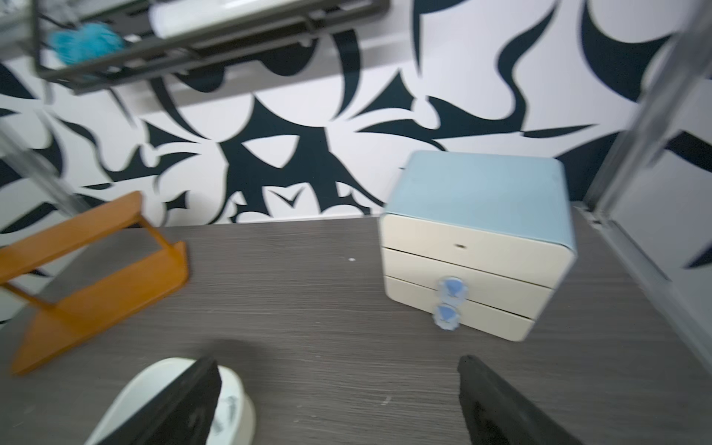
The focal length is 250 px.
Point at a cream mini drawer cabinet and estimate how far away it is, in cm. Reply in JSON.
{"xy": [477, 185], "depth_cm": 28.3}
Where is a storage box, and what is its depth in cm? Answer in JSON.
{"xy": [239, 389], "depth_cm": 26.8}
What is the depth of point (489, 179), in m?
0.286
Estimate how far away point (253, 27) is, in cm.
26.9
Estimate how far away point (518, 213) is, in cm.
24.2
